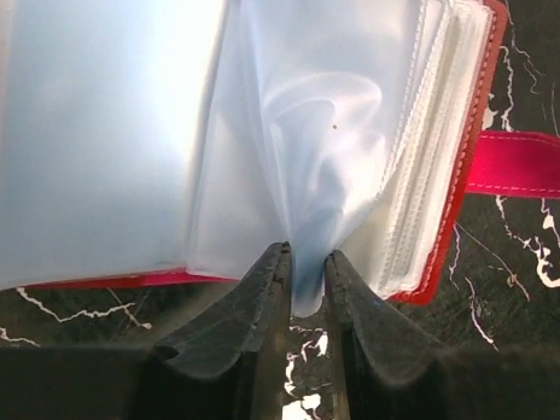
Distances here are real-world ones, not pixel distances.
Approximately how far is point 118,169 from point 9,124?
0.027 meters

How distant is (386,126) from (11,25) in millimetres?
94

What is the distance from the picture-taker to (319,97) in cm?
13.2

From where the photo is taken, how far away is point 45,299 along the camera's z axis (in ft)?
0.507

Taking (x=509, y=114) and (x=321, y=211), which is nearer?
(x=321, y=211)

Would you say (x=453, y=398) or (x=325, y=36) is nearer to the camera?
(x=453, y=398)

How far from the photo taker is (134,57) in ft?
0.439

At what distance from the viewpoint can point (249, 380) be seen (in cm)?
6.8

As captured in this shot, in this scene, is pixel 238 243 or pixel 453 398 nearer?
pixel 453 398

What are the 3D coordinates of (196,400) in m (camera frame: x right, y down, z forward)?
(-0.007, 0.016, 0.046)

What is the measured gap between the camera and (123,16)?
131 mm

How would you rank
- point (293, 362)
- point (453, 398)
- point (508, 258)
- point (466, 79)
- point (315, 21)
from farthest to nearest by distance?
point (508, 258), point (293, 362), point (466, 79), point (315, 21), point (453, 398)

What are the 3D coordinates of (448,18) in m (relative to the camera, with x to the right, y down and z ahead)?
(0.049, -0.055, 0.145)

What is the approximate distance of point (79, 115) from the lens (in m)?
0.132

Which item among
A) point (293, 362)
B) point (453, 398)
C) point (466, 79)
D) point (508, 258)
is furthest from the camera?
point (508, 258)

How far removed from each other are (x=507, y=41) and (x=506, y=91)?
0.019 m

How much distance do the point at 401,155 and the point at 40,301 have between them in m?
0.111

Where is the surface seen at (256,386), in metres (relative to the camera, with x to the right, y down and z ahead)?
(-0.003, 0.025, 0.075)

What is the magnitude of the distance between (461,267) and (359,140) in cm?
11.3

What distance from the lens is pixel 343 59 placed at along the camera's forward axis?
0.431 feet

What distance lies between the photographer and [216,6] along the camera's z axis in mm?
137

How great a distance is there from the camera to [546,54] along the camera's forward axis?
20.5 cm

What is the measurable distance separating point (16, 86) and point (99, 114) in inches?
0.76
